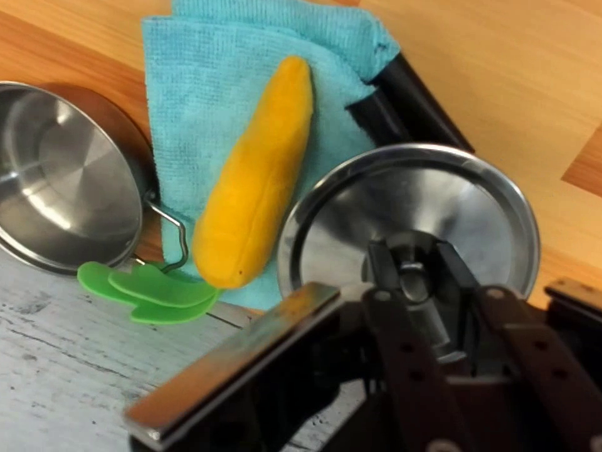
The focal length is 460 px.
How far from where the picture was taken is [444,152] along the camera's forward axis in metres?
0.159

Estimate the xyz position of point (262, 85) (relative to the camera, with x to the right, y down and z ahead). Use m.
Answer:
(-0.016, -0.060, 0.199)

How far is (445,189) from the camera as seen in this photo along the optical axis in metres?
0.166

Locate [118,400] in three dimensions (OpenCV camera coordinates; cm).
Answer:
(-7.7, 7.4, 20.2)

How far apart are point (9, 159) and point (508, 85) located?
0.793ft

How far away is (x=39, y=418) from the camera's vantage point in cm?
18.8

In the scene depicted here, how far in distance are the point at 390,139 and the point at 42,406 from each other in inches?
6.88

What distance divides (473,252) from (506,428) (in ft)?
0.331

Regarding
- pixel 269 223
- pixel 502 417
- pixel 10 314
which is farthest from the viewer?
pixel 10 314

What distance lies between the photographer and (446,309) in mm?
145

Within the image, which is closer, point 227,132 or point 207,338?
point 227,132

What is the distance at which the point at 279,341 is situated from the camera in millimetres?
106

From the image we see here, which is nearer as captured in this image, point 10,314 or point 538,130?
point 538,130

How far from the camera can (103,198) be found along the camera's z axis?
248 mm

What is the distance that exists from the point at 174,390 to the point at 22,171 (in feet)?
0.682

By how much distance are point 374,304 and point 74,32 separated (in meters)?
0.192

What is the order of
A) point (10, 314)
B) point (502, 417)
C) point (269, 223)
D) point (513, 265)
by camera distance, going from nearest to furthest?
point (502, 417)
point (513, 265)
point (269, 223)
point (10, 314)

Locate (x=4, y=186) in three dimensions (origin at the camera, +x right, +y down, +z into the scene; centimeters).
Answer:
(-15.1, -2.0, 24.9)

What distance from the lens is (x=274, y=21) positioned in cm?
18.8

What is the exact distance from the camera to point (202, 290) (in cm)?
23.8

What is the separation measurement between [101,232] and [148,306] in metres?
0.054

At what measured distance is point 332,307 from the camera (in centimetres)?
12.2
